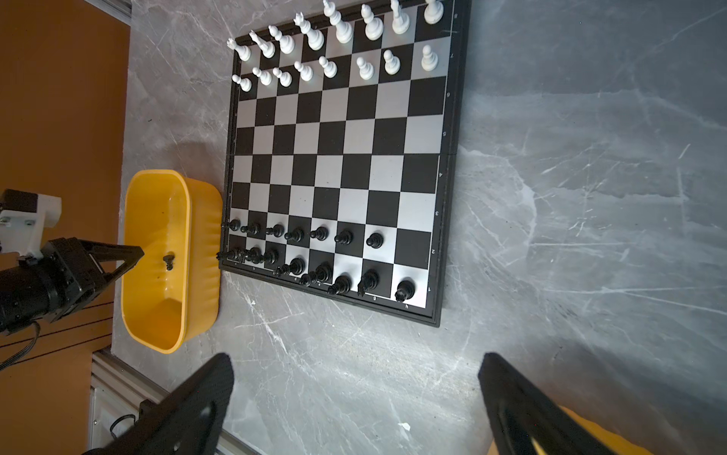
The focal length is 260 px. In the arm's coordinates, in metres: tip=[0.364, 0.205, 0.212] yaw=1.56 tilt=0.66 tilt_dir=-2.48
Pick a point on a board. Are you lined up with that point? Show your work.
Board: at (342, 157)
Going straight down, the gripper lands at: (429, 280)
Gap right in the image ~ -0.096 m
Gap up in the image ~ 0.126 m
Image right, in the arm's axes = (cos(yaw), sin(yaw)) = (cos(1.56), sin(1.56)) = (0.011, 1.000)
Image up, in the arm's axes = (-sin(yaw), cos(yaw)) = (-1.000, 0.011)
Move = gap right * image right + gap up * image up = -0.096 * (0.011, 1.000) + 0.126 * (-1.000, 0.011) = (-0.127, -0.095) m
Target = tip + move = (0.364, 0.205) + (-0.127, -0.095) = (0.237, 0.110) m
Length of the move = sqrt((-0.127)**2 + (-0.095)**2) = 0.159 m
Lined up (within 0.02 m)? 0.159 >= 0.02, so no
